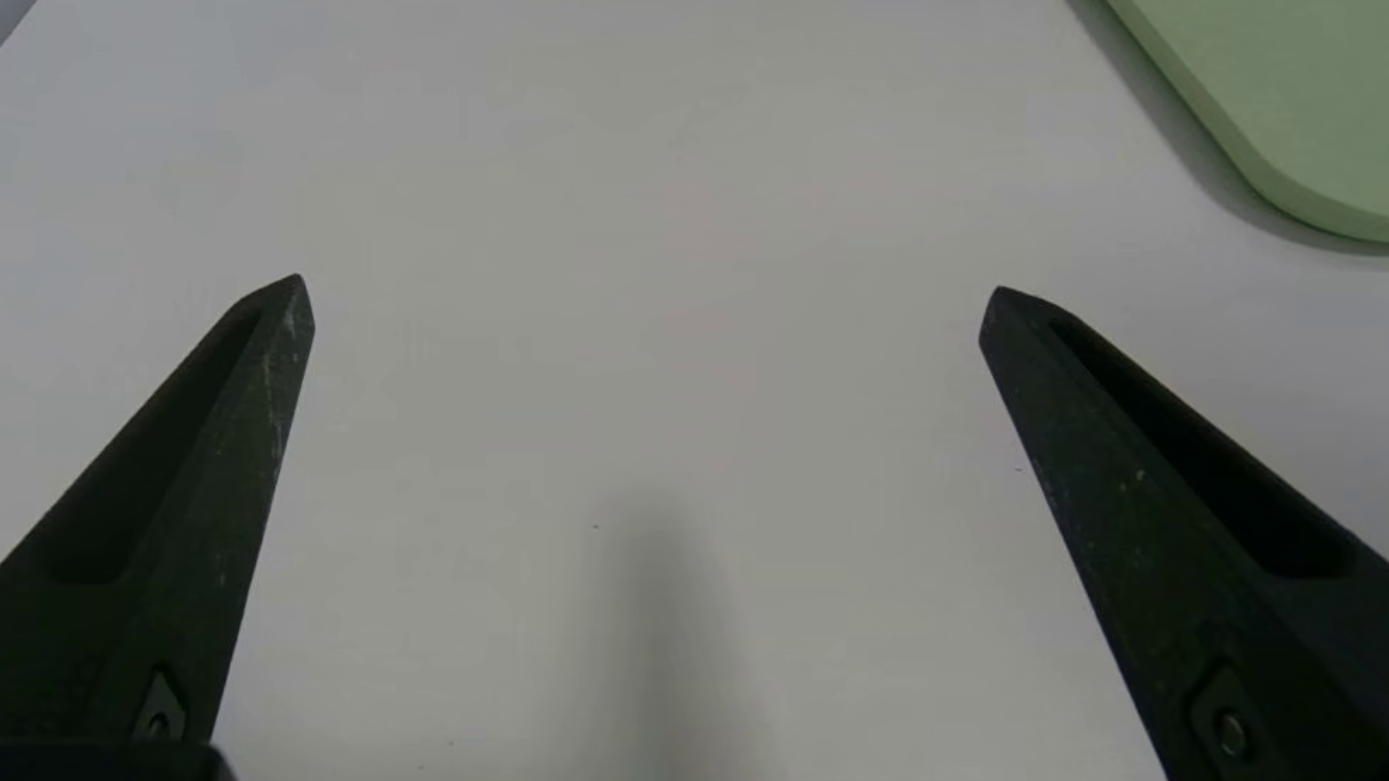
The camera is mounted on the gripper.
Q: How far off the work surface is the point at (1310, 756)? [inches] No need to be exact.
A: ~4 inches.
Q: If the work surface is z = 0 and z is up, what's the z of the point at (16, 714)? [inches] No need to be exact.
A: ~5 inches.
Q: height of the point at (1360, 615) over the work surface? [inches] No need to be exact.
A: ~4 inches.
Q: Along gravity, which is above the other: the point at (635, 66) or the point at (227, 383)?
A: The point at (227, 383).
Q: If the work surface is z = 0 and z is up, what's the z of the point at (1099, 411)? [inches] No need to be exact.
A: ~4 inches.
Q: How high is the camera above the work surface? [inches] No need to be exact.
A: ~7 inches.
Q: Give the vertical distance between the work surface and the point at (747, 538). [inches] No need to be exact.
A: ~0 inches.
